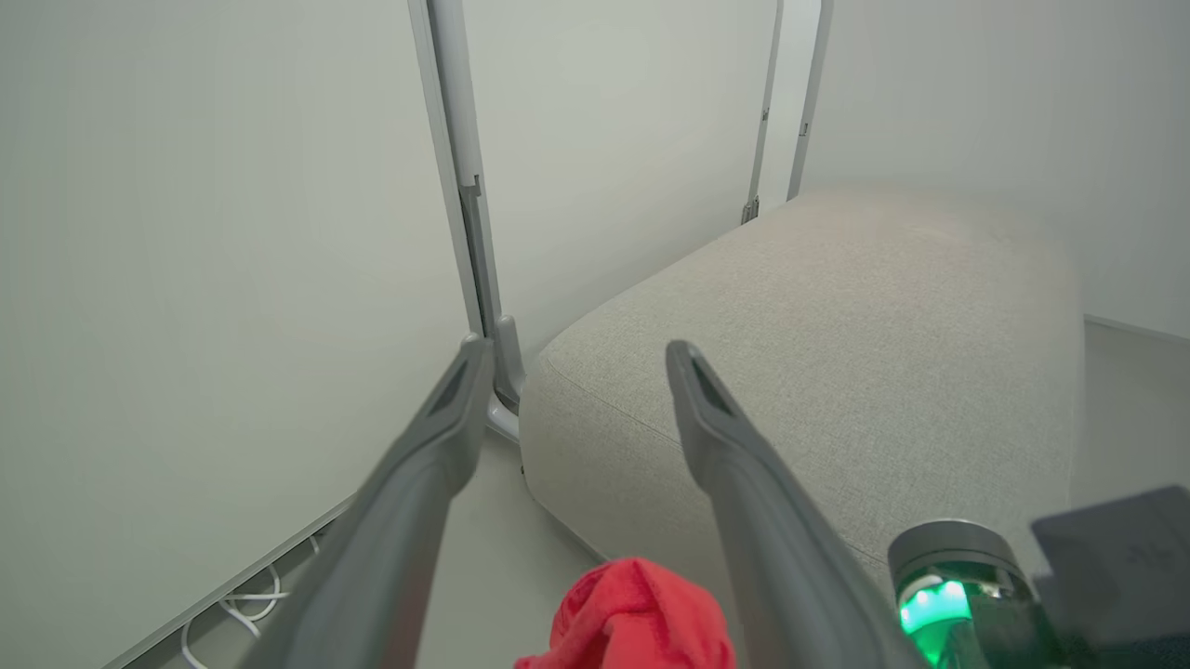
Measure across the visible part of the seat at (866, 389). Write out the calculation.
Actual size: about 69.6 cm
Edge pixels: (521, 437), (1084, 360)
Size in pixels = sqrt((1084 - 521)^2 + (437 - 360)^2) = 568 px
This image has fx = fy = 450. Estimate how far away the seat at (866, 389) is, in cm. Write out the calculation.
Distance = focal length * actual size / size in pixels = 450 * 69.6 / 568 = 55.1 cm
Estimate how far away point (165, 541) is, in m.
0.52
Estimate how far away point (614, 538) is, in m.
0.52
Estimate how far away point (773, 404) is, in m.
0.44
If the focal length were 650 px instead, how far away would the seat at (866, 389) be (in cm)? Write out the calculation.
Distance = focal length * actual size / size in pixels = 650 * 69.6 / 568 = 79.6 cm
